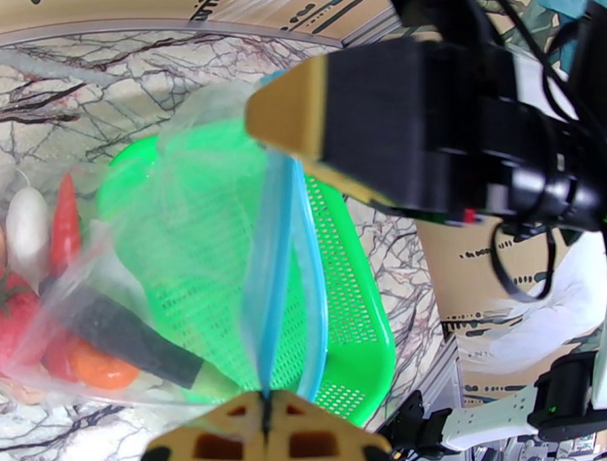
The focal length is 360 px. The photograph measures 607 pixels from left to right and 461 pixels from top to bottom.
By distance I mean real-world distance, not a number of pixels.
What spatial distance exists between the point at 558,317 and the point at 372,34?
2.509 ft

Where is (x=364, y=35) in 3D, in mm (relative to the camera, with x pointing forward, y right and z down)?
(706, 149, -444)

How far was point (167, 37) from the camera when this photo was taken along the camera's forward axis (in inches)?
16.60

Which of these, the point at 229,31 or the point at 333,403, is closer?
the point at 333,403

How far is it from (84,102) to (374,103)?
375 millimetres

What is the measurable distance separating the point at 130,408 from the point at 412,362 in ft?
1.770

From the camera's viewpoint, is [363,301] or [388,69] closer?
[388,69]

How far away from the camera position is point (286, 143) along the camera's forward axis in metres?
0.108

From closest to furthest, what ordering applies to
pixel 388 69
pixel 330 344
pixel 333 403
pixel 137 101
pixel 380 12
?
pixel 388 69
pixel 137 101
pixel 333 403
pixel 330 344
pixel 380 12

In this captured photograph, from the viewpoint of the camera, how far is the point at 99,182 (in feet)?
1.081

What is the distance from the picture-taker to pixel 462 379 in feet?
2.671

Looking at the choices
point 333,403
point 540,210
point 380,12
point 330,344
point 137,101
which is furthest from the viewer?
point 380,12

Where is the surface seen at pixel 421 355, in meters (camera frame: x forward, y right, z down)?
(0.678, 0.252, 0.259)

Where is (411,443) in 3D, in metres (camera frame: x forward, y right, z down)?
(0.511, 0.199, 0.372)

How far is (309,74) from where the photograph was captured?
0.100 m

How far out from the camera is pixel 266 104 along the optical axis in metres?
0.113

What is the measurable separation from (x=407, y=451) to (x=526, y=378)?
405 millimetres

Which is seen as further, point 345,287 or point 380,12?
point 380,12

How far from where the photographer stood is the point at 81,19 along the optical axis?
0.327m

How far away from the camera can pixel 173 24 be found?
434 millimetres

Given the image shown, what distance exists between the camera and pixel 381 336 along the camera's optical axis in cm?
43.5

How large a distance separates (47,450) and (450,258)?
0.817 meters

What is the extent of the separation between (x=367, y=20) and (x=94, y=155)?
0.632 m
